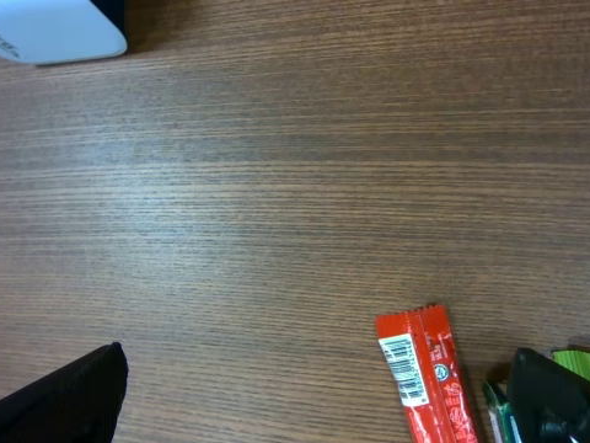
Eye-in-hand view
**what depth is pixel <215, 336> at
In millimetres, please. No need to be exact. Tell me briefly.**
About 220 mm from the camera.

**Checking: how far is the white barcode scanner at <39, 31> from my camera right now? In millimetres, please. No need to be exact. Tell me briefly.**
218 mm or so.

**What's the camera's distance to the long red stick packet at <425, 374>? In millimetres, please. No need to be exact. Tell me briefly.**
About 183 mm from the camera.

**What is the distance between the white barcode scanner at <39, 31> and the long red stick packet at <425, 374>, measured point to point? In millimetres, please. No need to be exact. Tell me briefly.**
Best guess: 265 mm.

**Distance, pixel <275, 361> to pixel <534, 254>? In millimetres, please. No need to be exact. Tell me briefly.**
About 138 mm, straight-line.

**Pixel <451, 410> further away than pixel <171, 327>? Write 1 for yes and 0 for no.**
0

**distance camera pixel <534, 254>
In millimetres, please. No need to be exact. Tell me briefly.**
Close to 179 mm.

